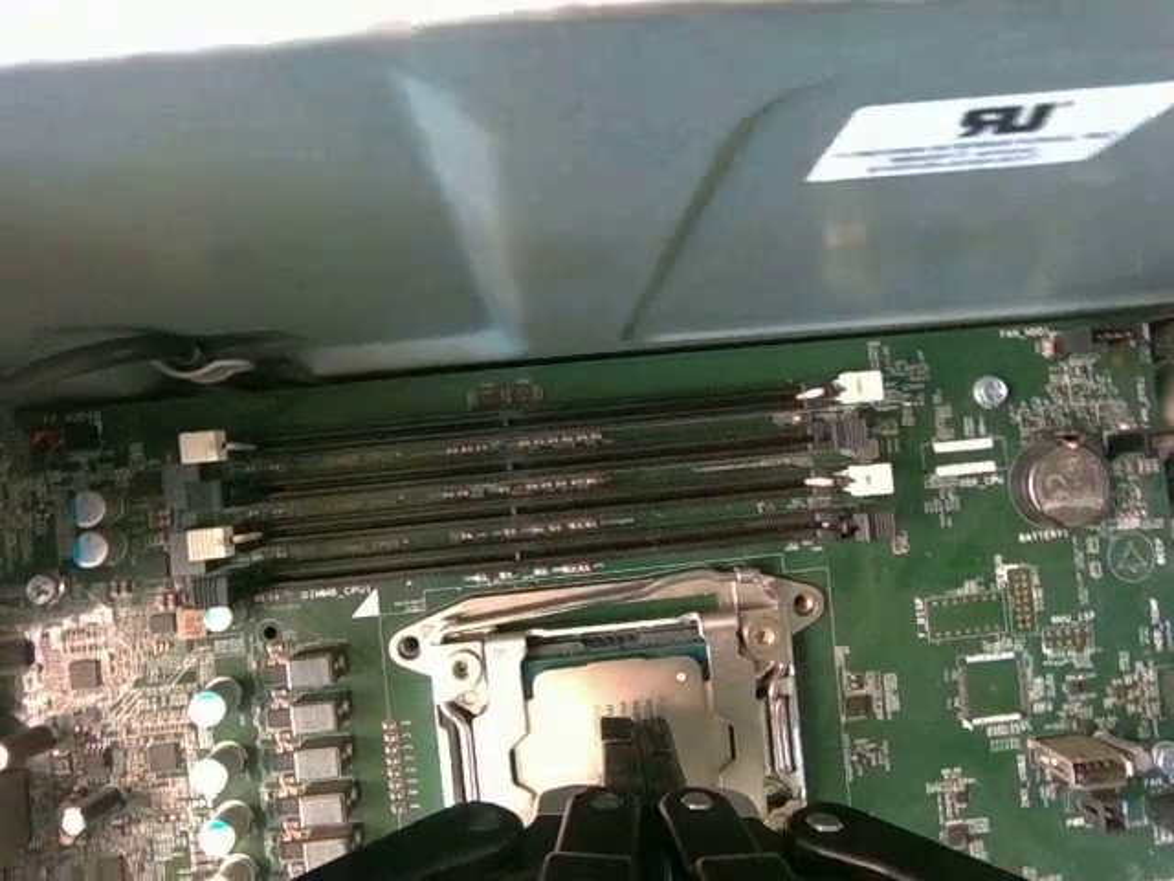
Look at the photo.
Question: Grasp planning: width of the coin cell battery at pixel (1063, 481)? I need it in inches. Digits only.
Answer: 0.9

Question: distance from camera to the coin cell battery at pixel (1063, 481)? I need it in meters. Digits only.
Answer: 0.173

